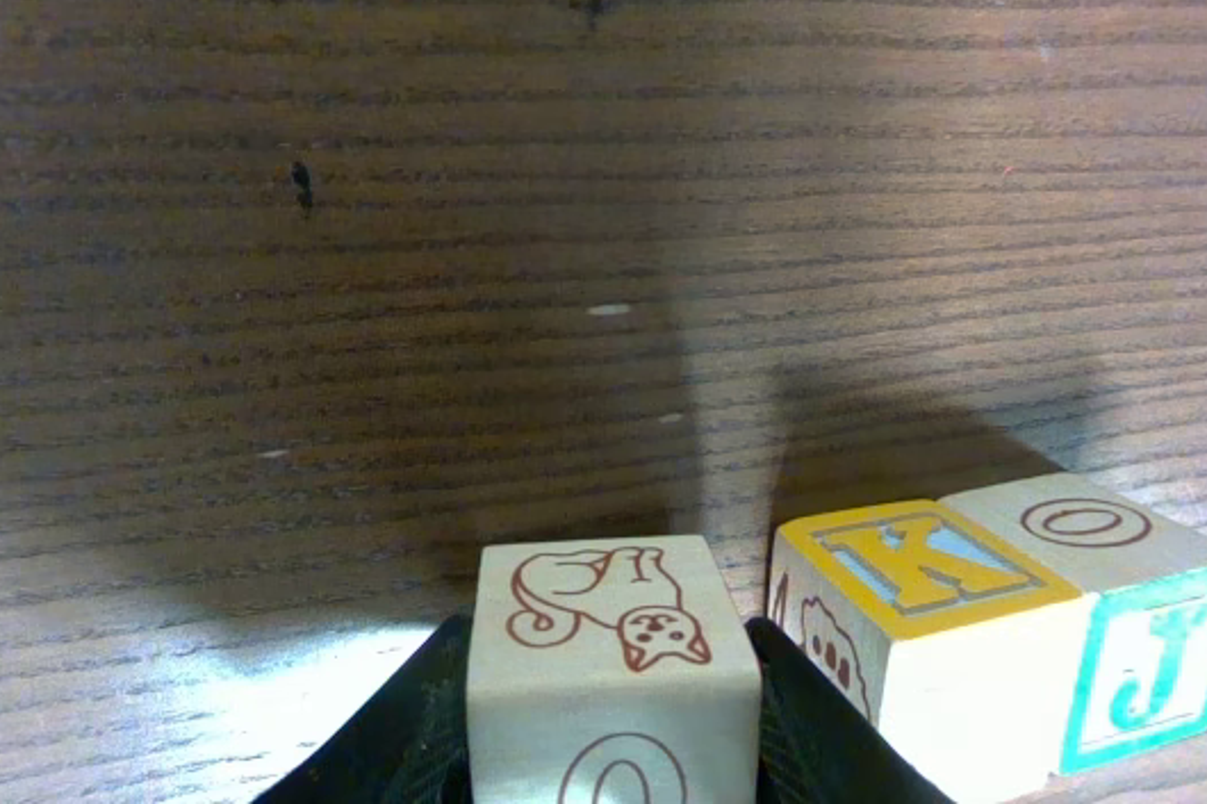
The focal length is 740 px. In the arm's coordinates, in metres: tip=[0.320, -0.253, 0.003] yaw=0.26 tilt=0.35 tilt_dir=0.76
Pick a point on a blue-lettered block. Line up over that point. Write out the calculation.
Blue-lettered block: at (1167, 579)
Going straight down, the gripper lands at: (602, 656)
Error right in the image: about 0.070 m
Error up in the image: about 0.010 m
Image right, in the arm's axes = (cos(yaw), sin(yaw)) = (cos(0.26), sin(0.26)) = (0.966, 0.257)
Image up, in the arm's axes = (-sin(yaw), cos(yaw)) = (-0.257, 0.966)
Move = error right * image right + error up * image up = 0.070 * (0.966, 0.257) + 0.010 * (-0.257, 0.966) = (0.065, 0.028) m
Target = tip + move = (0.320, -0.253) + (0.065, 0.028) = (0.385, -0.225) m
Length of the move = sqrt(0.065^2 + 0.028^2) = 0.071 m
Lined up already (within 0.02 m)? 0.071 >= 0.02, so no
